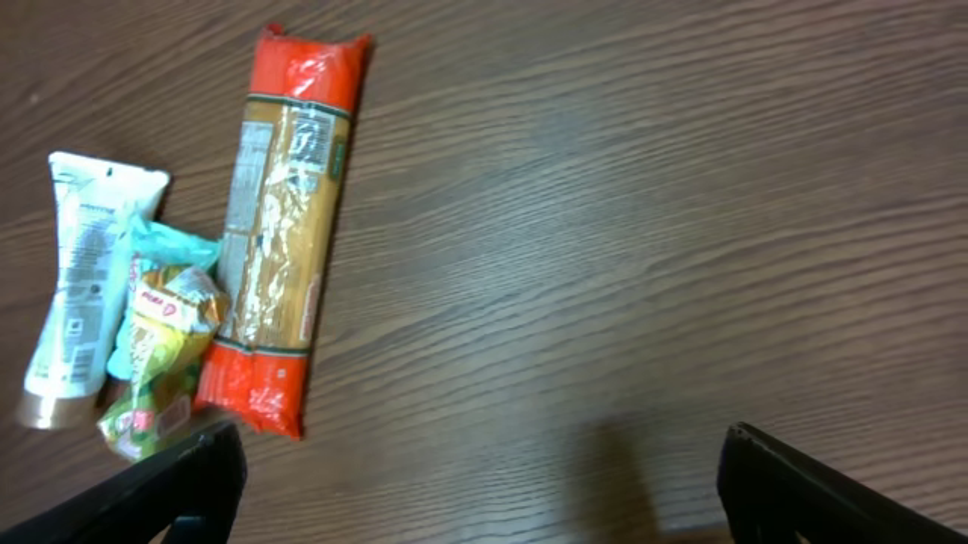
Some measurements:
Is it true that the barcode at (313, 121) is anywhere but the left half of the image? -> No
If a tool must reach the tube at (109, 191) from the side facing the barcode, is that left or right, from the camera's view? -> Right
Along the camera's left-right direction, which way would the orange-ended packet at (291, 160) have to move to get farther from the tube: left or right? -> Right
Do you agree or disagree: the gripper isn't to the left of the orange-ended packet at (291, 160) in the wrist camera image. -> Agree
